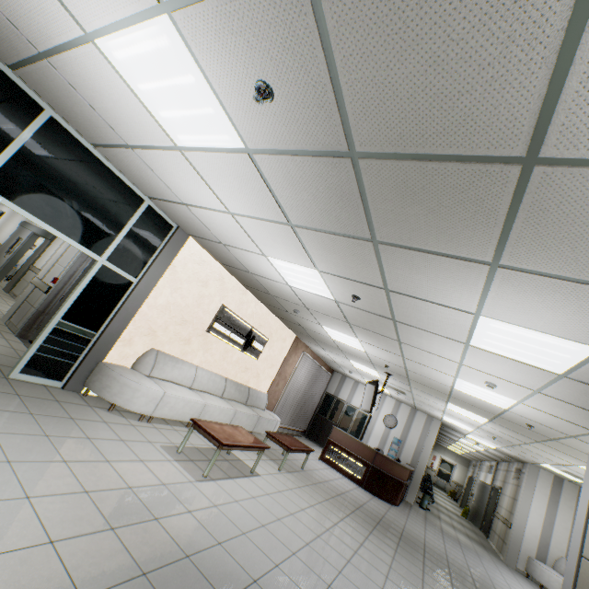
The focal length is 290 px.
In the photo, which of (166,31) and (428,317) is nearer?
(166,31)

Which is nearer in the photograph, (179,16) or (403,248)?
(179,16)

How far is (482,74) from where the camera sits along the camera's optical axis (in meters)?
1.29

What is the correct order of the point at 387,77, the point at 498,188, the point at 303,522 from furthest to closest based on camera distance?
the point at 303,522, the point at 498,188, the point at 387,77

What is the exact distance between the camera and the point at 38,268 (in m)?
9.53

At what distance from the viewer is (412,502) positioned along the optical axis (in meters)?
11.2

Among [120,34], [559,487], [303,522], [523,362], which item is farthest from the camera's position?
[559,487]

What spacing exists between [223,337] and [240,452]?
261cm

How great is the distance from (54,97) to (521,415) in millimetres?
8835

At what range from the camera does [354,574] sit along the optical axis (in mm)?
3893

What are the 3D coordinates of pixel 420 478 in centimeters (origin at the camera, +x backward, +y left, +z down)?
(-1147, -489, 715)

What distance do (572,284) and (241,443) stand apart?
4.74m

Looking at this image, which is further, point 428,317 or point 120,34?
point 428,317

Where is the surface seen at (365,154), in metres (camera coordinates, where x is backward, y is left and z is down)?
(-2.00, -0.48, -0.95)

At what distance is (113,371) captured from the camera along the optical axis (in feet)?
16.0

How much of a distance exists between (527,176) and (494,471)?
1904cm

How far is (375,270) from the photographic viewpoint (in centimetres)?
336

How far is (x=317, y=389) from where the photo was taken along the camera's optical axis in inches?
524

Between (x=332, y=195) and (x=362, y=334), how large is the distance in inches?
160

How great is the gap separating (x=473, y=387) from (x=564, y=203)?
4.98 meters

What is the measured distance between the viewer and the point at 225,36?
5.64ft

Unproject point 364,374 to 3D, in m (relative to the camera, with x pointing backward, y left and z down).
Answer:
(-10.71, -2.56, 2.90)

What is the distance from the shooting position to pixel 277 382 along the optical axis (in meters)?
10.3
